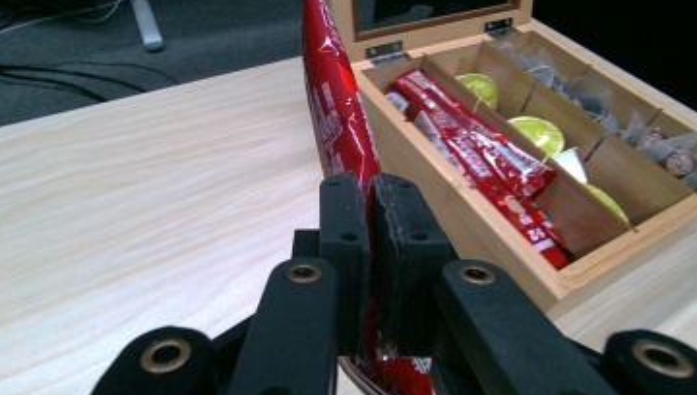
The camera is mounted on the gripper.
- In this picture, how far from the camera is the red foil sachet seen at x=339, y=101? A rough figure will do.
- It's about 14 centimetres away.
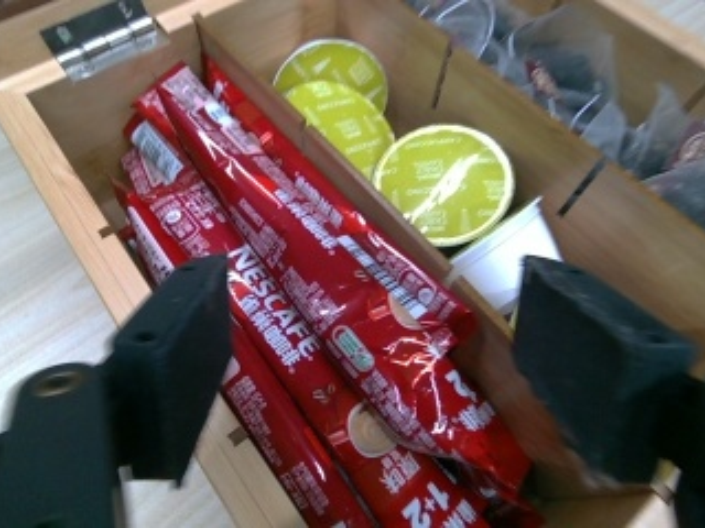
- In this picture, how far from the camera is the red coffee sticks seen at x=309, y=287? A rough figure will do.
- It's about 13 centimetres away.
